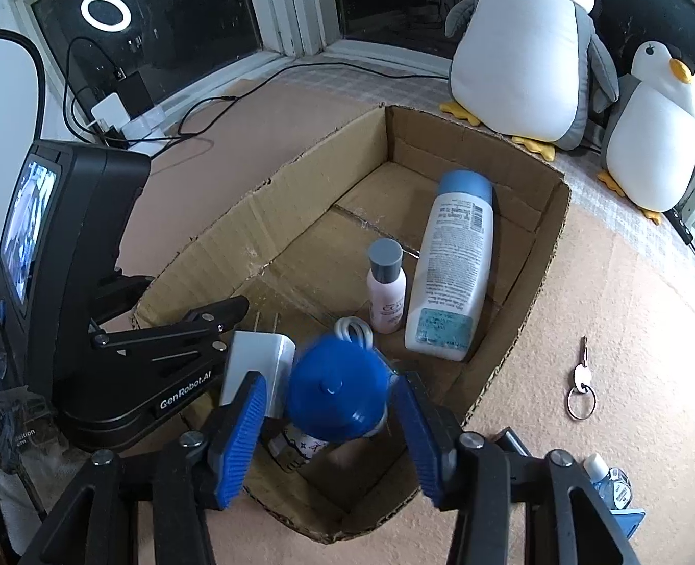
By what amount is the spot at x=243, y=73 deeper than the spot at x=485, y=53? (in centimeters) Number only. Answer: 21.1
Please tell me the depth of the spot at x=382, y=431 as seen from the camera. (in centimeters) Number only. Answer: 16.1
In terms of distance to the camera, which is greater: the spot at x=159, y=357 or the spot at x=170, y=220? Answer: spot at x=170, y=220
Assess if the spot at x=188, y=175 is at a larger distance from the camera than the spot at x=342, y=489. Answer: yes
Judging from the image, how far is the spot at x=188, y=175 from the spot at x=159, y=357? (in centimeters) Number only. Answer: 27.0
